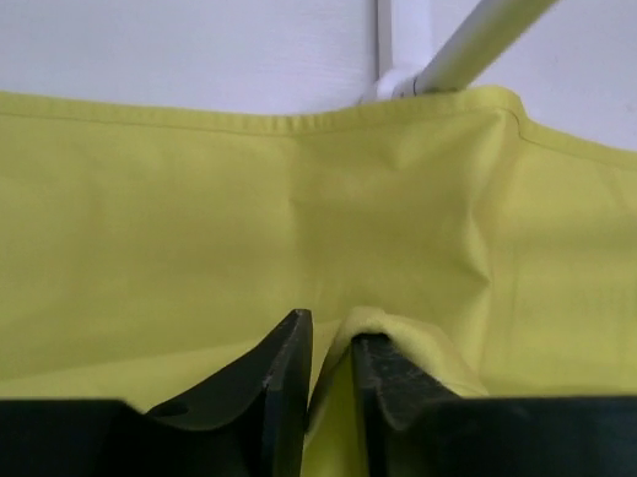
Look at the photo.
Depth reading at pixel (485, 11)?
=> 200 millimeters.
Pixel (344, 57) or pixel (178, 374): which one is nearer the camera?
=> Pixel (178, 374).
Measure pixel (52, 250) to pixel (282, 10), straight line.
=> 198 millimeters.
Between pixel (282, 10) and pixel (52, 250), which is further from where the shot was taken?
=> Pixel (282, 10).
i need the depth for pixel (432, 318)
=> 261 millimeters.
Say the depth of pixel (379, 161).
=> 281 millimeters.
